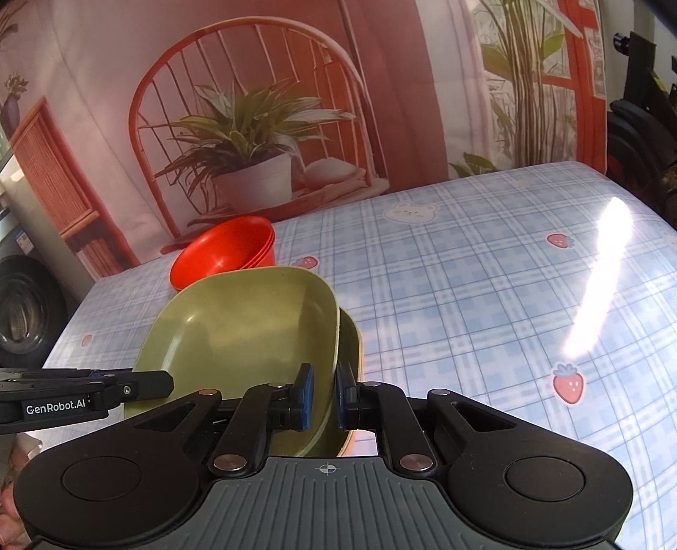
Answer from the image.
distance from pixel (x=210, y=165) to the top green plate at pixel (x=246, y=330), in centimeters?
39 cm
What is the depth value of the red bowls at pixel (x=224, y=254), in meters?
0.35 m
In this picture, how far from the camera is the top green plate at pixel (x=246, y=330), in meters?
0.21 m
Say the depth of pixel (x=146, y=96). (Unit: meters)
0.38 m
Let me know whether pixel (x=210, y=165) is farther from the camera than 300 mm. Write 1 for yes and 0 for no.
1
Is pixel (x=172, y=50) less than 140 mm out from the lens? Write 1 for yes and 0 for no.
0
